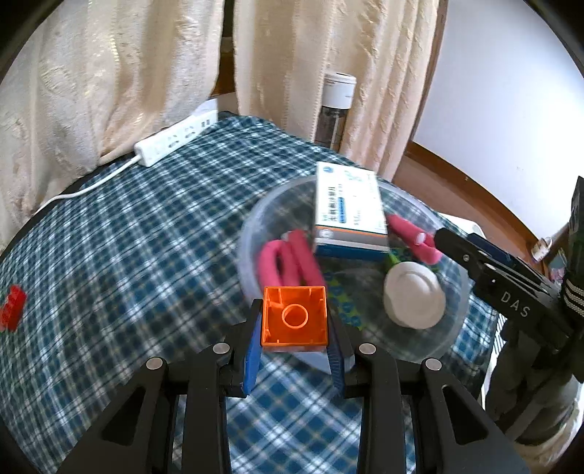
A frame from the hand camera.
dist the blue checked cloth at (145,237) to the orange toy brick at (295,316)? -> 204 millimeters.
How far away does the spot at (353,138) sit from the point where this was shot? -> 800 millimeters.
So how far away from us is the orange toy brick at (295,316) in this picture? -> 108 millimeters.
